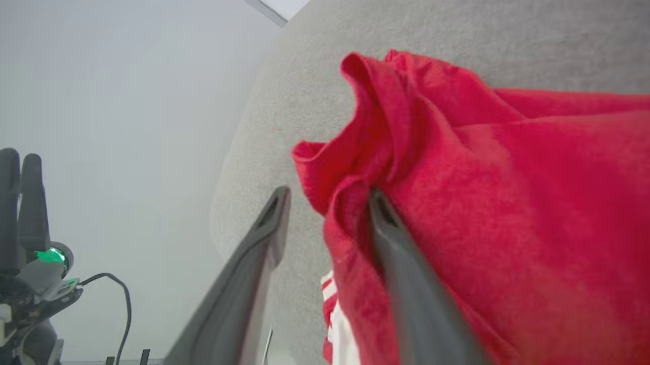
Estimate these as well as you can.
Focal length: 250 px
[request] Who's closer to the camera, the point at (371,47) or the point at (238,203)?
[reply] Should be the point at (371,47).
[request] In this photo, does the point at (196,68) lie less than 37 cm from the point the shot was taken from? True or false?
[reply] false
[request] What distance separates the point at (548,28) from the camera?
[reply] About 11.2 cm.
[request] The point at (131,243) — depth?
[reply] About 63.6 cm.
